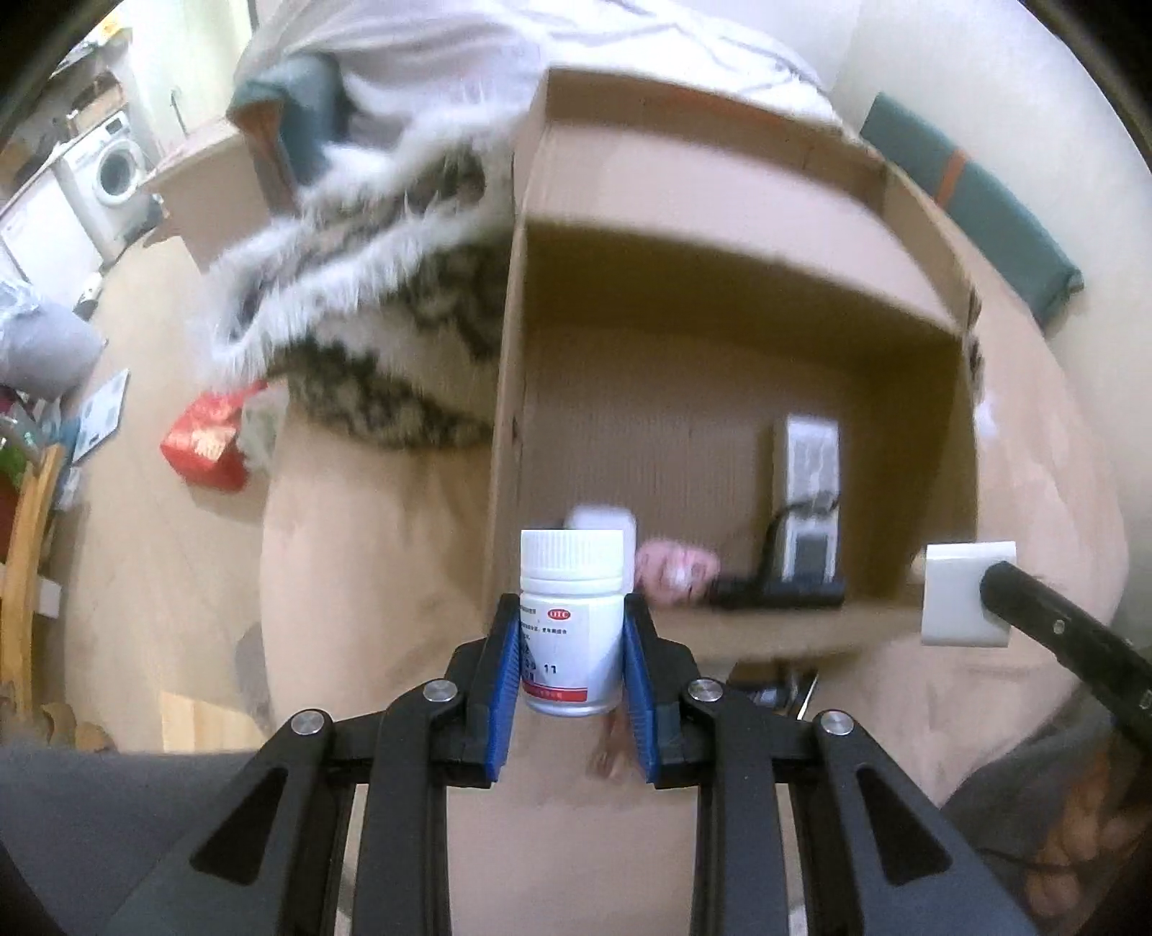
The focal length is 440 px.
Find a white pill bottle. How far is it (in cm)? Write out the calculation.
Location: (573, 623)
Edge pixels: (519, 616), (625, 616)
Size in pixels = 625 - 519 = 106 px
Actual size ~ 2.6 cm
Depth = focal length * actual size / size in pixels = 440 * 2.6 / 106 = 10.8 cm
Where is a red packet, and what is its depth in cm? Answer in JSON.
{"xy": [206, 443], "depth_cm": 64.6}
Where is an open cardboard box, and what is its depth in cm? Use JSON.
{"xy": [505, 404], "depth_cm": 16.7}
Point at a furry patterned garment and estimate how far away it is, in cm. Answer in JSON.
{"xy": [375, 310], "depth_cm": 22.6}
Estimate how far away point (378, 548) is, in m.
0.25
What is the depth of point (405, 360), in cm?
23.0
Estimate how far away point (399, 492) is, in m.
0.27
